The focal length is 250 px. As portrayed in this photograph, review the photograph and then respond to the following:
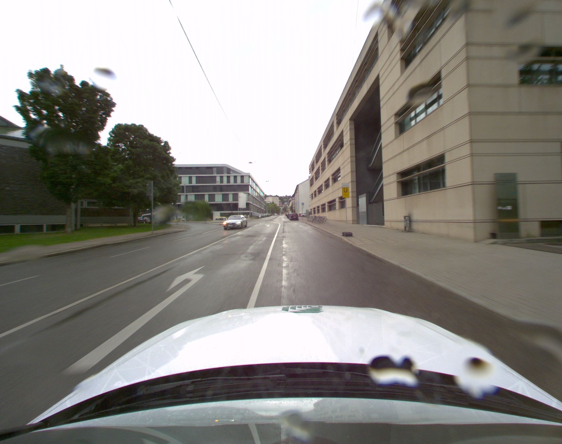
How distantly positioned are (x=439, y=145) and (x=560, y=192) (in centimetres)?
527

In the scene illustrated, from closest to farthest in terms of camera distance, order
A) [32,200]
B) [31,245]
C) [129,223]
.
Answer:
[31,245], [32,200], [129,223]

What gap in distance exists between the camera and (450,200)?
11362 millimetres

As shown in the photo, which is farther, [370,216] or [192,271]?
[370,216]

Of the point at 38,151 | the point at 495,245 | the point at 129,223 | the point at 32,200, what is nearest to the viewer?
the point at 495,245

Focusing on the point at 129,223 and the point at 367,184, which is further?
the point at 129,223

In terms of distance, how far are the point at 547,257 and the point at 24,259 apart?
1831 centimetres

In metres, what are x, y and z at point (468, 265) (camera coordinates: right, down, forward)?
(5.06, 1.15, 6.38)

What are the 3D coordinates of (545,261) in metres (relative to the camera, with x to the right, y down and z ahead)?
(7.13, 1.07, 6.22)

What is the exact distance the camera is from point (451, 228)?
37.7 ft

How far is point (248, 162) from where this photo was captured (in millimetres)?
29362

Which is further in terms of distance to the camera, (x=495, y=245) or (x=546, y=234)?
(x=546, y=234)

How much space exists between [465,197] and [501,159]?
212 cm

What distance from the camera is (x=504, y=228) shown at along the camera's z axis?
9.51m

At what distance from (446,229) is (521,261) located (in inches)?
226

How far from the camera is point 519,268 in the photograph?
5.72 metres

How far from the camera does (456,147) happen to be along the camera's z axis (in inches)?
426

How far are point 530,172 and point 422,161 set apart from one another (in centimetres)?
486

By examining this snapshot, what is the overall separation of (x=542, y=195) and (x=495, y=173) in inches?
105

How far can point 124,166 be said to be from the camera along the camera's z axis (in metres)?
28.4

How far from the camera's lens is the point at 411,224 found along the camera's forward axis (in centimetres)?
1519

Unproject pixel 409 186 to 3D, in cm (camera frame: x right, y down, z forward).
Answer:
(892, -244, 1645)

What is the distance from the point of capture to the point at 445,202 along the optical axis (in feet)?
38.6
